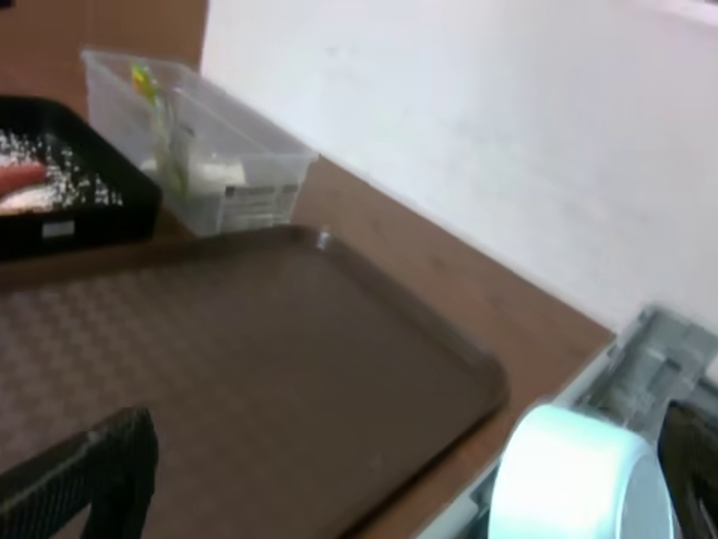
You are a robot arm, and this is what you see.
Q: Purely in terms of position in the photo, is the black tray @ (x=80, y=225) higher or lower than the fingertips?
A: In the photo, the black tray @ (x=80, y=225) appears higher than the fingertips.
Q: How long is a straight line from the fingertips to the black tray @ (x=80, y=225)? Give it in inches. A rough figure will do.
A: From the end effector fingertips to the black tray @ (x=80, y=225) it is 16 inches.
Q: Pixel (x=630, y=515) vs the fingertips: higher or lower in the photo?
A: Pixel (x=630, y=515) is lower in the photo.
